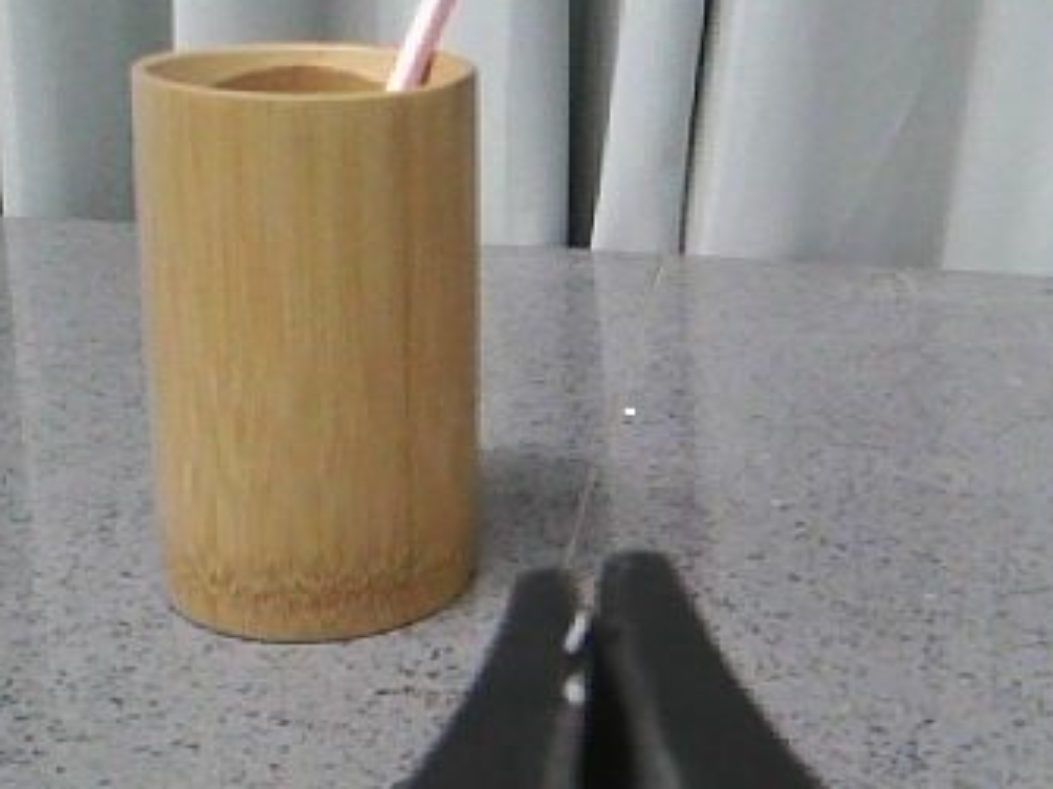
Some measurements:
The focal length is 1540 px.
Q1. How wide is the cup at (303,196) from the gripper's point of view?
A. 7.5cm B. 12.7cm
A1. A.

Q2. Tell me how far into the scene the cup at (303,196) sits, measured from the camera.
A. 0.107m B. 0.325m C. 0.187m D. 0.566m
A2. B.

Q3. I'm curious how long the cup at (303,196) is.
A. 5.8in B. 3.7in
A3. A.

